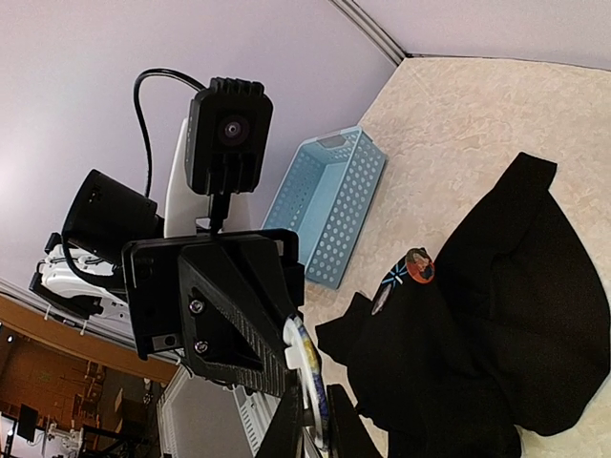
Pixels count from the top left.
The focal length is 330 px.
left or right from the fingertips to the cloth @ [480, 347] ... Right.
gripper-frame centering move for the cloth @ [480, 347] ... 0.17 meters right, 0.13 meters down.
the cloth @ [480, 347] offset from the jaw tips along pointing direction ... 0.14 meters.
